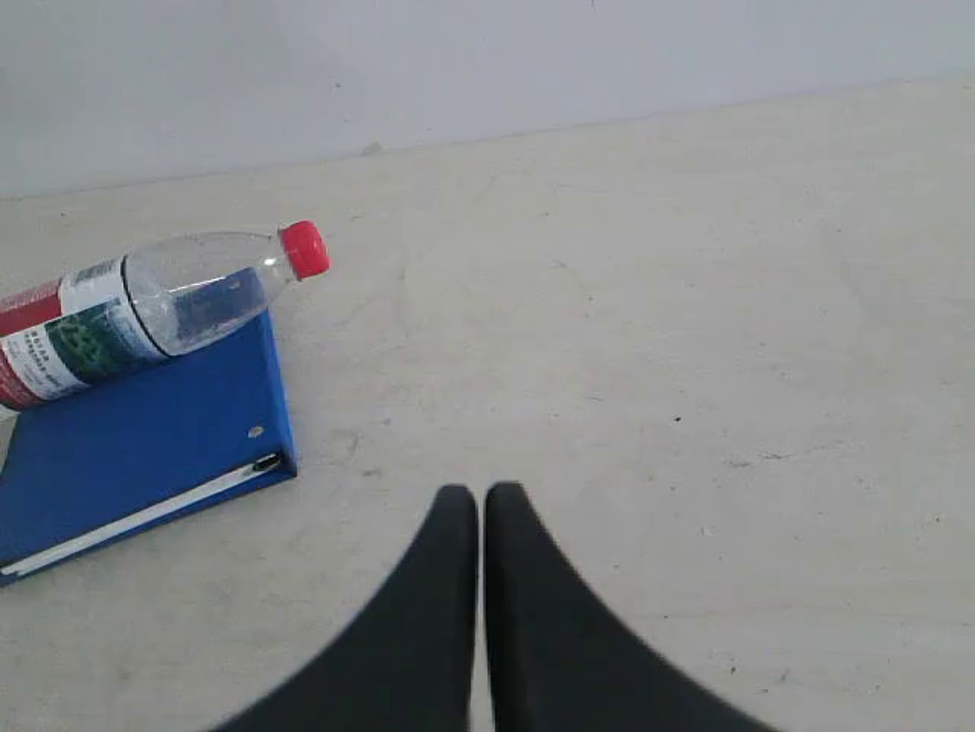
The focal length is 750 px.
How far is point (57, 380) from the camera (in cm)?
41.9
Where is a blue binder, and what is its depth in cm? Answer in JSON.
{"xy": [113, 461], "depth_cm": 39.0}
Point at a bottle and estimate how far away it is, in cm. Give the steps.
Location: (157, 304)
Edges: (134, 252), (171, 357)
Size in the image = sqrt((171 - 134)^2 + (357 - 252)^2) = 111 px
Physical size: about 6.2 cm
Depth = focal length * physical size / size in the image = 750 * 6.2 / 111 = 41.9 cm
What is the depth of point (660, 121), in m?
0.639
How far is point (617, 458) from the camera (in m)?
0.347
